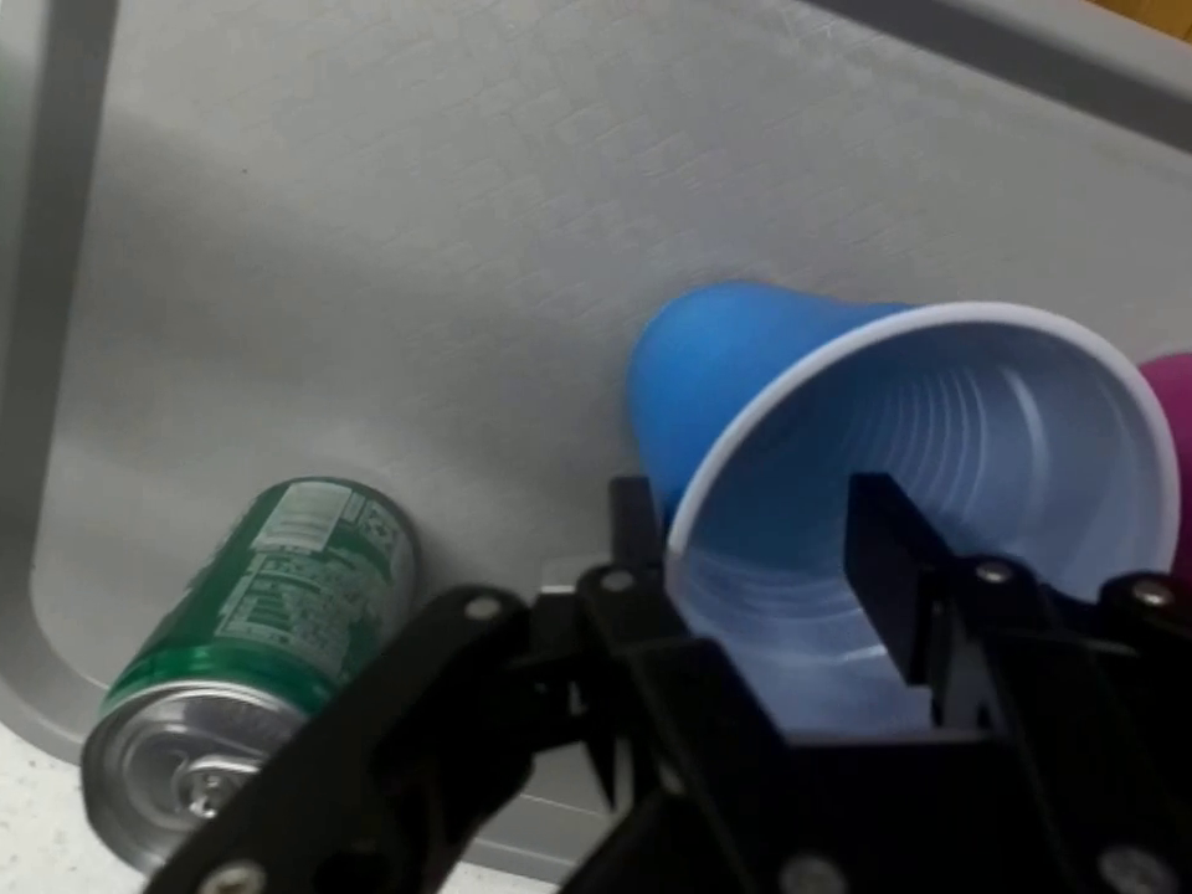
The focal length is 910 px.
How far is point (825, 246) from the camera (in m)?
0.253
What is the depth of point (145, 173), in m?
0.242
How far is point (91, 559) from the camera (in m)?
0.282
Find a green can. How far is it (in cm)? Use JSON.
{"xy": [289, 612], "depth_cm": 20.1}
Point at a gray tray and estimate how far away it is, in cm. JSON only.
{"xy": [350, 221], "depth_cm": 24.8}
